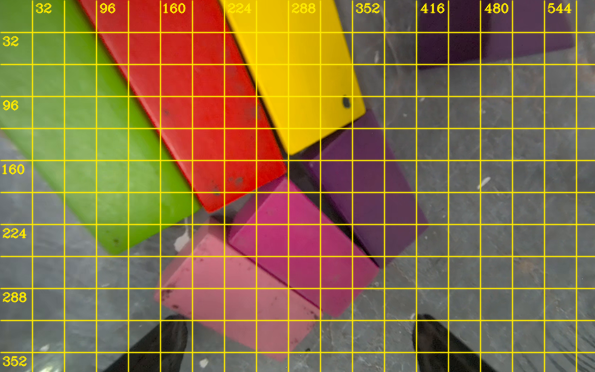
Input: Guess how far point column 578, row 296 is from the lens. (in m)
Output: Around 0.199 metres
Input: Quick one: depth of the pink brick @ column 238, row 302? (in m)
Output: Around 0.088 metres
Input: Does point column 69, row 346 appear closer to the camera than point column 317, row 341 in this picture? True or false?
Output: True
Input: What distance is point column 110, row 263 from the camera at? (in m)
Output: Around 0.086 metres
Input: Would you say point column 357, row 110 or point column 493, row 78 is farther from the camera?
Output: Point column 493, row 78
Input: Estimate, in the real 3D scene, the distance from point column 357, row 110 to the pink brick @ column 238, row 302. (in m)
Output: Around 0.077 metres
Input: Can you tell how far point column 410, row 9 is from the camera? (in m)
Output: Around 0.092 metres
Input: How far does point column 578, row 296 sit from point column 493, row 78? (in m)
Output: Around 0.219 metres
